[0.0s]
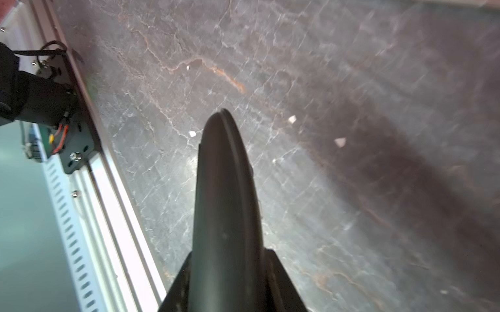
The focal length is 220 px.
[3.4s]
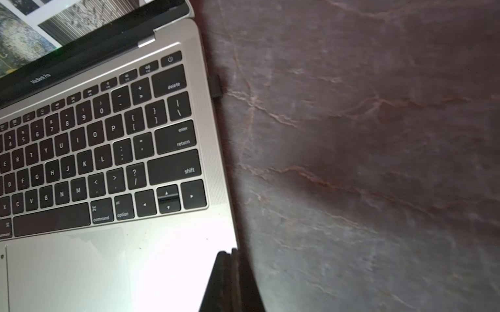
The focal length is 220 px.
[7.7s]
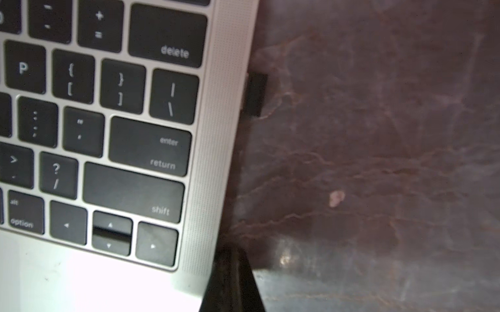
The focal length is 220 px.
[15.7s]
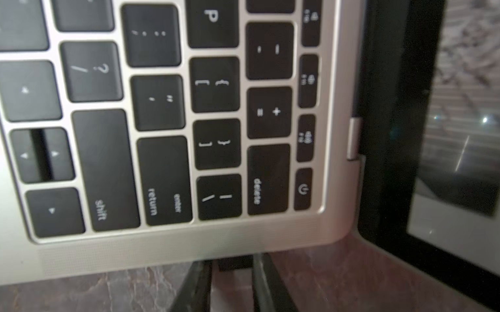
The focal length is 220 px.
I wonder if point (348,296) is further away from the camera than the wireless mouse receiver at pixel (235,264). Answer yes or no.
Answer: Yes.
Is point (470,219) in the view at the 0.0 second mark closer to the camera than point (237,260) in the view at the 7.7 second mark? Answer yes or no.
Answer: No.
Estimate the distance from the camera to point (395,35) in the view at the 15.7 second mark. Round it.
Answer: 0.07 metres.
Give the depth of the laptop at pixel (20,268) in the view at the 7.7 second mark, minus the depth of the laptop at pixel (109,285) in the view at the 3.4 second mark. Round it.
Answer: -0.07 metres.
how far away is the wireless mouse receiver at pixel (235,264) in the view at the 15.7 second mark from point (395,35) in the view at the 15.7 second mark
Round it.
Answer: 0.10 metres.
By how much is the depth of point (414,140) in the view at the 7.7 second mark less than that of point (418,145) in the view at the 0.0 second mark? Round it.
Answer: 0.11 metres.
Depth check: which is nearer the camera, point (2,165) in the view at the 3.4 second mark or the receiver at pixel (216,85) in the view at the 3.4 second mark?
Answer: The receiver at pixel (216,85) in the view at the 3.4 second mark.
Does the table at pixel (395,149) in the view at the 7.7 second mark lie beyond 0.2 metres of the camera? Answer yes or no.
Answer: No.
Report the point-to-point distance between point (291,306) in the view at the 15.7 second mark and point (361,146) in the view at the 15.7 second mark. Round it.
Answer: 0.06 metres.
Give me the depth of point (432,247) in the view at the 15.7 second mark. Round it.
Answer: 0.08 metres.
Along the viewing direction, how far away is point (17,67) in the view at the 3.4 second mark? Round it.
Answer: 0.16 metres.
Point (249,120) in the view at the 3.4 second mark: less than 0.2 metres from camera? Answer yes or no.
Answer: Yes.
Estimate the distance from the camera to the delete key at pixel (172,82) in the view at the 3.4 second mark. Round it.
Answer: 0.15 metres.
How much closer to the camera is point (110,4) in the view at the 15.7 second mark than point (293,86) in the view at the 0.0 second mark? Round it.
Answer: 0.17 metres.
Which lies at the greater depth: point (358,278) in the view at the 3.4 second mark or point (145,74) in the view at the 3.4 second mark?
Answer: Point (145,74) in the view at the 3.4 second mark.
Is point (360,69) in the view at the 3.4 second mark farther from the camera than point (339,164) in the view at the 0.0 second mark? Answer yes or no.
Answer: No.
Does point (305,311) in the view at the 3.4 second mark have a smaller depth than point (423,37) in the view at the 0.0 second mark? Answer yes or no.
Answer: Yes.
